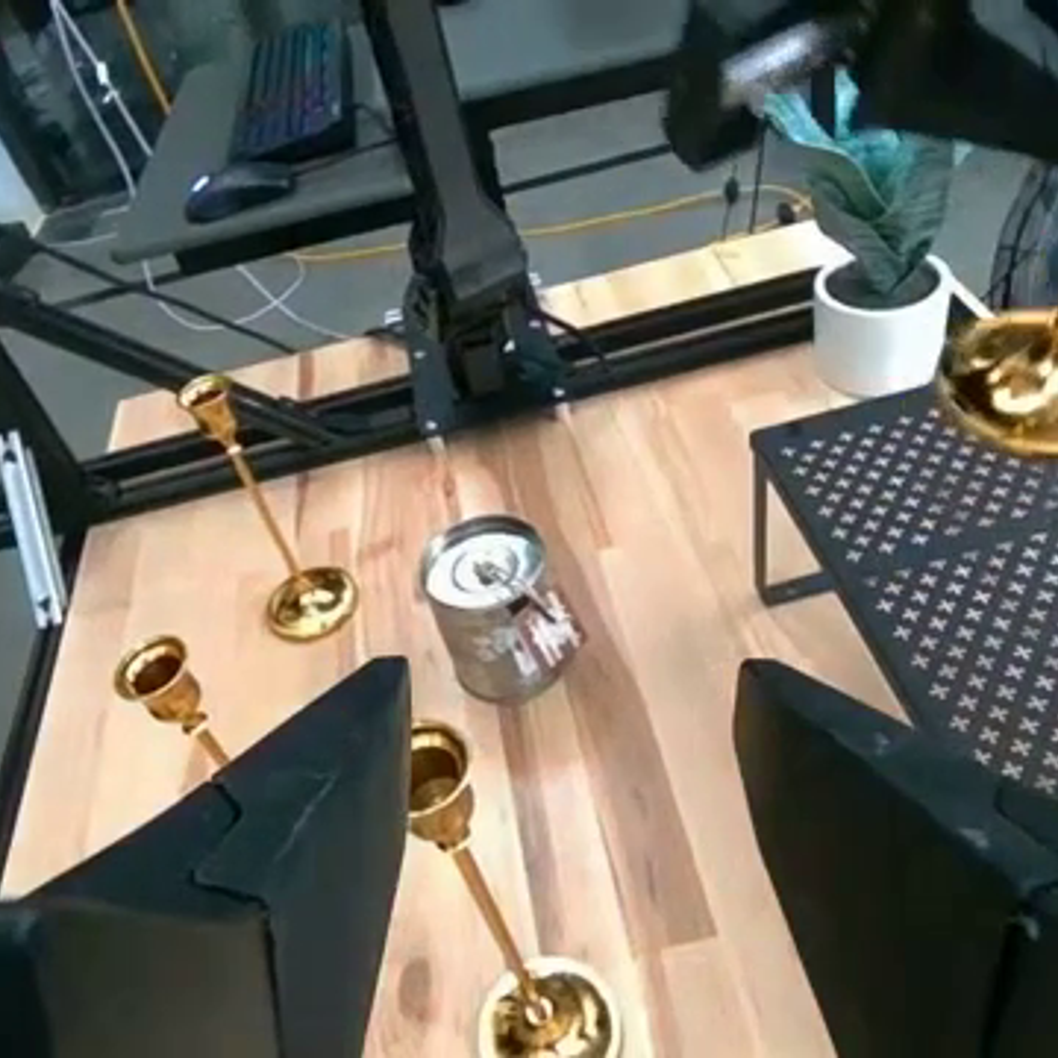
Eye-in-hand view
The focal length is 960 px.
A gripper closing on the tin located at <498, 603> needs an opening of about 75 millimeters.
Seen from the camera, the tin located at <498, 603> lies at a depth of 537 millimeters.
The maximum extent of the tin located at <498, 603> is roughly 113 millimeters.
